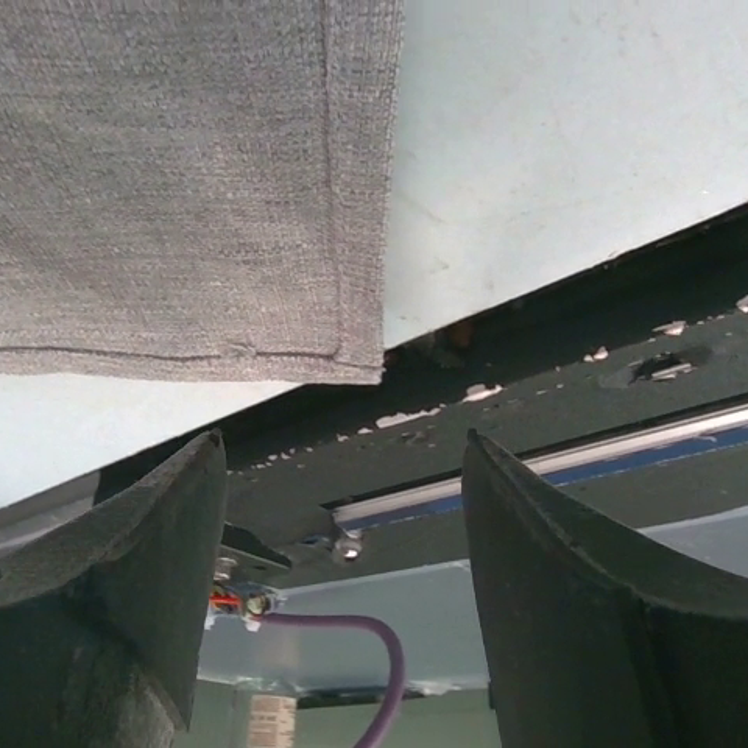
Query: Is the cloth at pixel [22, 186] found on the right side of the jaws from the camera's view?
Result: No
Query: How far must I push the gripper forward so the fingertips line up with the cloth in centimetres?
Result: 2.1 centimetres
